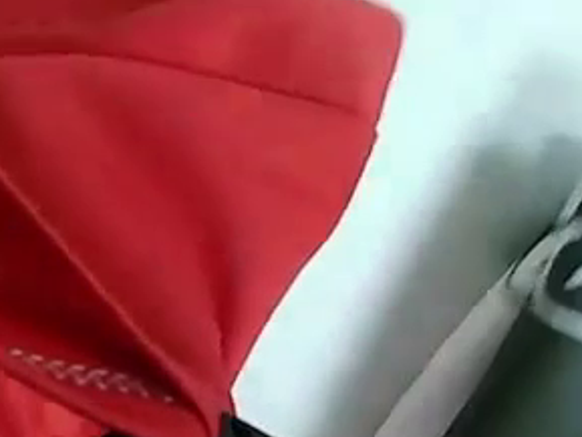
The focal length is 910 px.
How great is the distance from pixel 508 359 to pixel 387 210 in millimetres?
53

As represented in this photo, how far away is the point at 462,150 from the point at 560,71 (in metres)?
0.037

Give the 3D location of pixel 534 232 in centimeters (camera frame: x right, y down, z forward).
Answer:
(6.7, 0.4, 25.5)

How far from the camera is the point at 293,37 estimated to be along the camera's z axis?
21.2cm

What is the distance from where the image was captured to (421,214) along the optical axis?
0.809ft

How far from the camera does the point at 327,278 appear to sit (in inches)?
9.39

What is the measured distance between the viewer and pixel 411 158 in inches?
9.73

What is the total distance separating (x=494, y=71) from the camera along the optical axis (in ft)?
0.837

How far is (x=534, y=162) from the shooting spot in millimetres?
256

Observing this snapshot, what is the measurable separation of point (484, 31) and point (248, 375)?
0.113 meters

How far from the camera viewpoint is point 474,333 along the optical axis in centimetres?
23.0

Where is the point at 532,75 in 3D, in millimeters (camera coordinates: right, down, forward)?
(66, -39, 258)

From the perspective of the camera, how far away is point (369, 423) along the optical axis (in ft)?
0.783

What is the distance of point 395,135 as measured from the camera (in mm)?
246

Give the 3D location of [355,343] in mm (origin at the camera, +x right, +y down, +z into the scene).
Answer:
(17, 33, 239)
